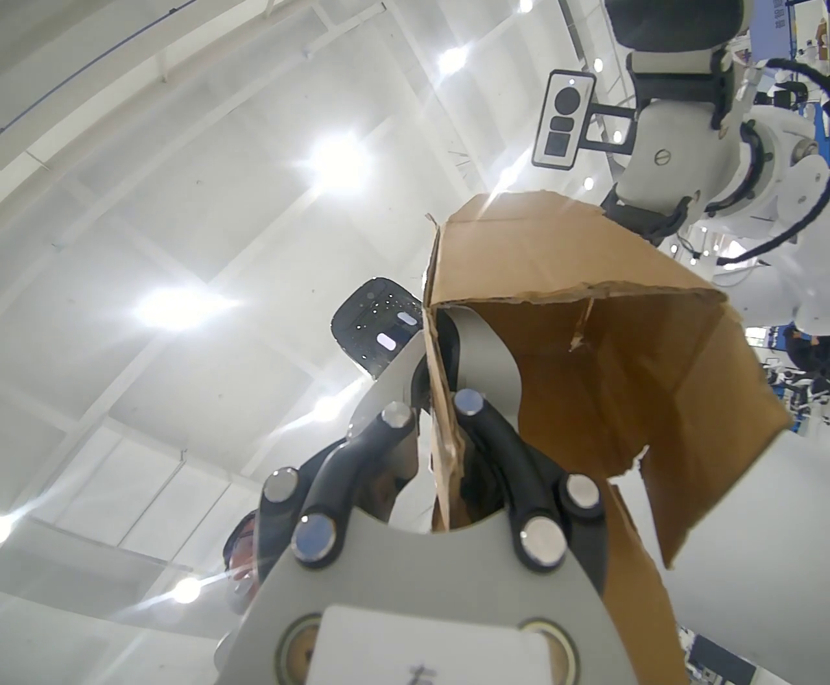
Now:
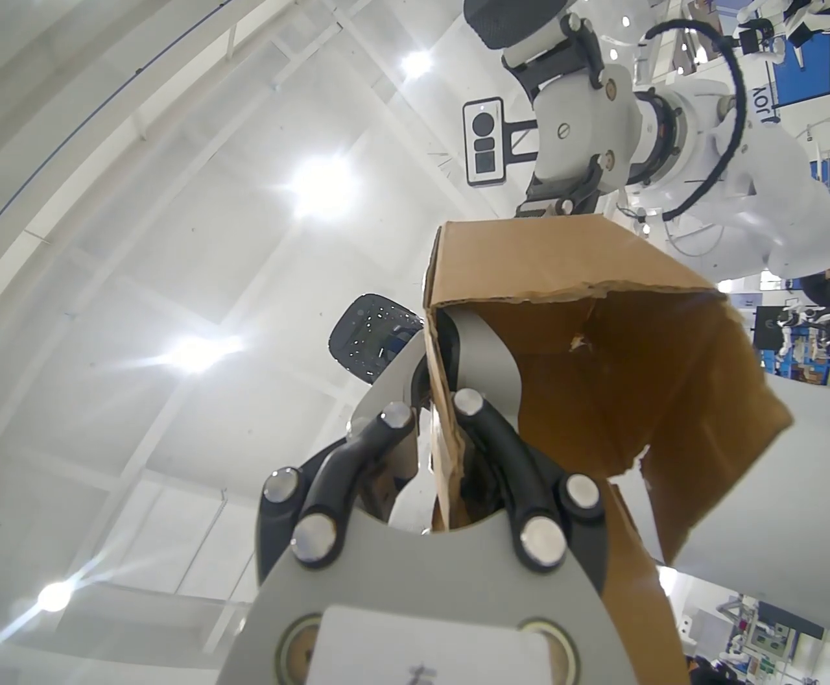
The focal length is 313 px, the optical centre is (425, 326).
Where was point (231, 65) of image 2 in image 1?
[268, 22]
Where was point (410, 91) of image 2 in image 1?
[442, 87]
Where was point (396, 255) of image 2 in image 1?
[399, 247]
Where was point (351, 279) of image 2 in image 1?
[350, 262]
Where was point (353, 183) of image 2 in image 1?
[369, 167]
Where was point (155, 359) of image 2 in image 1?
[136, 307]
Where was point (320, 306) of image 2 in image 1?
[314, 284]
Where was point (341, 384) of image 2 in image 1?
[321, 365]
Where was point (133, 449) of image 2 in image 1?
[97, 395]
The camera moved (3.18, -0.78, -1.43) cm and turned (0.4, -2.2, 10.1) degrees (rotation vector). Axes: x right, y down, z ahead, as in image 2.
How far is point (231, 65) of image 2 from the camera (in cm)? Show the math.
Same point in image 1: (268, 22)
Lens distortion: too large to triangulate
Estimated depth: about 319.1 cm
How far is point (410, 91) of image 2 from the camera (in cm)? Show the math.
Same point in image 1: (442, 87)
Lens distortion: small
Corrected for the turn = (442, 87) rotated by (-0.4, 2.2, -10.1) degrees = (412, 90)
Parallax in x = 412 - 410 = 2 px, too small to triangulate
Estimated depth: about 372.8 cm
